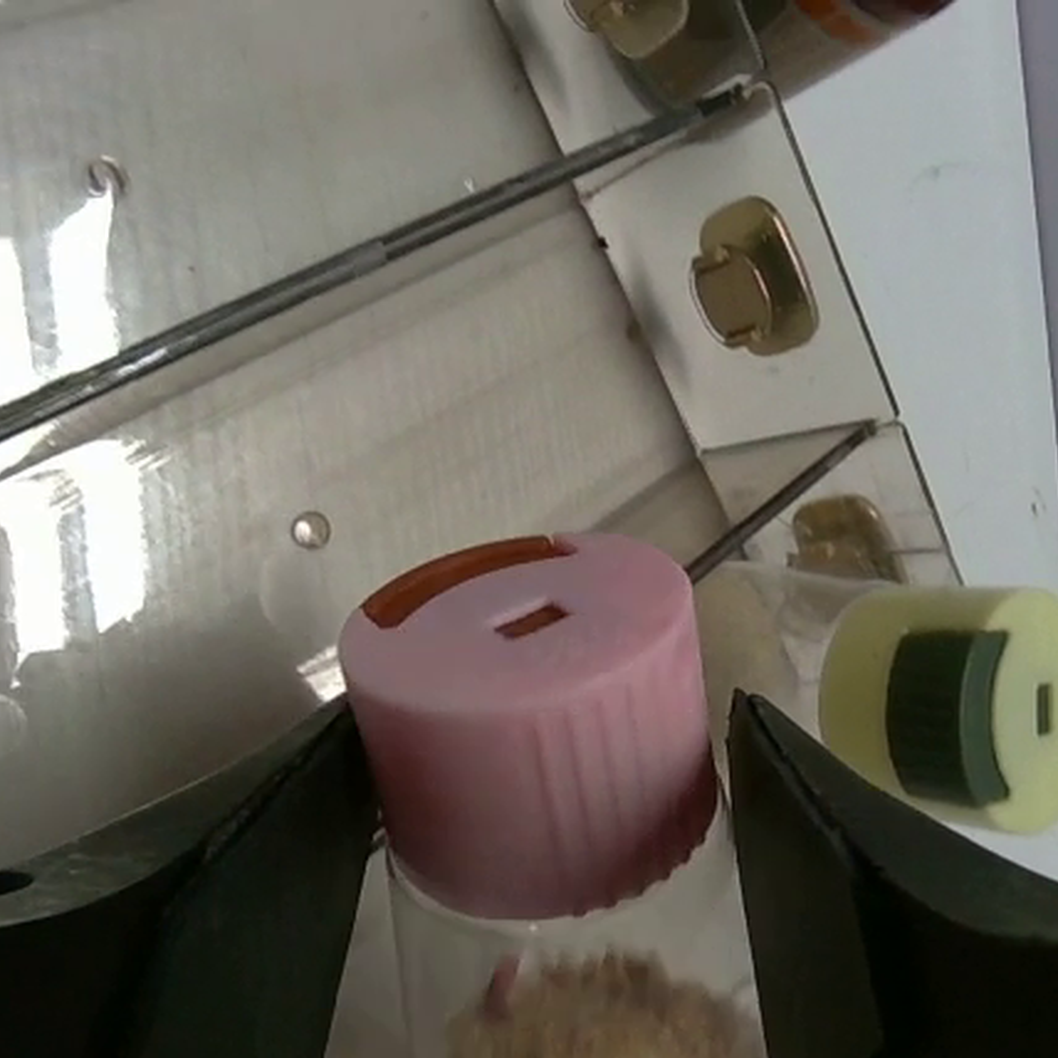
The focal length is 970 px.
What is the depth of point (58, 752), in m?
0.182
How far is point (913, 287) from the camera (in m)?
0.339
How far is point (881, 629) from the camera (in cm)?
18.5
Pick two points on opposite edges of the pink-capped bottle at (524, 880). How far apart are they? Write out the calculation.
Physical span ≈ 4.6 cm
Edge pixels: (394, 902), (733, 847)
Span in the image = √((733 − 394)² + (902 − 847)²) = 343 px
